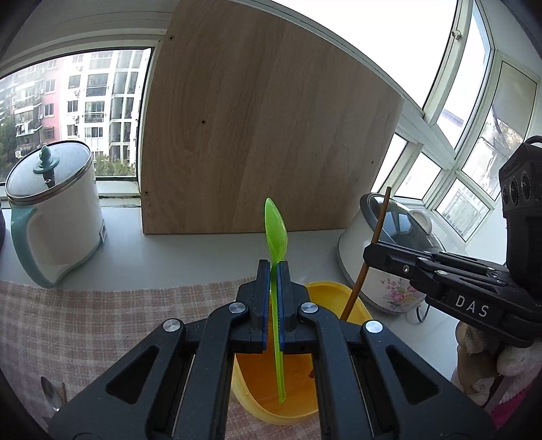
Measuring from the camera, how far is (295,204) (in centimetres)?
44.2

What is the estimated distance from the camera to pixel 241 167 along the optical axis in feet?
1.130

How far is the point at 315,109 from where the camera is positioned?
0.339 meters

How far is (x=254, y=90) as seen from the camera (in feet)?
0.916

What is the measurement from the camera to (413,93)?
0.556 m

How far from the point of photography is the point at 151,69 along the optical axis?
215 mm

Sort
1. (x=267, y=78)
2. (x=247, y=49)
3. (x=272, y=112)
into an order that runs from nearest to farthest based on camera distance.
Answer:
1. (x=247, y=49)
2. (x=267, y=78)
3. (x=272, y=112)

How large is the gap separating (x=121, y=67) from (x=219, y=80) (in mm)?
214

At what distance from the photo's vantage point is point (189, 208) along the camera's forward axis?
0.342 metres

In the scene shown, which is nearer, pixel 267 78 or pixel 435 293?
pixel 435 293

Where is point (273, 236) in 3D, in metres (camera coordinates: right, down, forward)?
(0.001, 0.014, 0.127)

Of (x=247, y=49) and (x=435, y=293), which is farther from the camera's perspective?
(x=247, y=49)

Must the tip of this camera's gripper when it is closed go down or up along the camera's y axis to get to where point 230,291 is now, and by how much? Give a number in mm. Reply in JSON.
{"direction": "down", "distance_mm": 86}

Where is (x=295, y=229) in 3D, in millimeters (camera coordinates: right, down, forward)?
(55, 36, 487)

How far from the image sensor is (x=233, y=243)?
392 mm

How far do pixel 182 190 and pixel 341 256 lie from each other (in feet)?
1.088

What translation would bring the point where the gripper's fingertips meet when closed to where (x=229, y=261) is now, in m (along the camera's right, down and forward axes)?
(-0.075, 0.049, 0.226)

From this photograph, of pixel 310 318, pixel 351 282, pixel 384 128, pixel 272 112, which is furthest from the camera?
pixel 384 128

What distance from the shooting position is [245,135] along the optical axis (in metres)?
0.317

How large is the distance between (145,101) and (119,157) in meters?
0.189

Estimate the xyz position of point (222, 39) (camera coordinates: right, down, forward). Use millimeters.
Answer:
(-71, -249, 213)

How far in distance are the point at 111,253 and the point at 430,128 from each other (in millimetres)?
1045

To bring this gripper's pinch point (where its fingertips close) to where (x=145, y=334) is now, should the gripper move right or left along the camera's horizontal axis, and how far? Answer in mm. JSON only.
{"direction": "left", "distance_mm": 165}

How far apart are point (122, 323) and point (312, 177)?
425 mm

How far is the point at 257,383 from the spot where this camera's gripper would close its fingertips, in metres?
0.196

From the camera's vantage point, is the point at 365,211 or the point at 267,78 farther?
the point at 365,211

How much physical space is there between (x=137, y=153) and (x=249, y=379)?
0.447 metres
